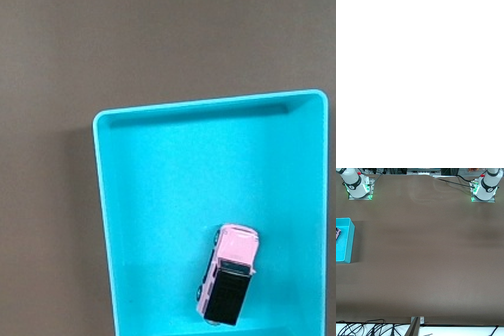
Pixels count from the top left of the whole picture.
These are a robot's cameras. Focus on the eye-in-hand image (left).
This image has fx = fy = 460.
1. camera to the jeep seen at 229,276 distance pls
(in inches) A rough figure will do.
Somewhere near 22 inches.
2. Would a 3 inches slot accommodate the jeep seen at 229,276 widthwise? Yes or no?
Yes
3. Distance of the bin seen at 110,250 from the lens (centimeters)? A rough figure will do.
Approximately 51 centimeters.
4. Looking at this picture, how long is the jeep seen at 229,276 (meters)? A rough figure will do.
Looks like 0.13 meters.
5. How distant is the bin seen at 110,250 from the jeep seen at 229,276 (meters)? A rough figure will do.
Roughly 0.16 meters.
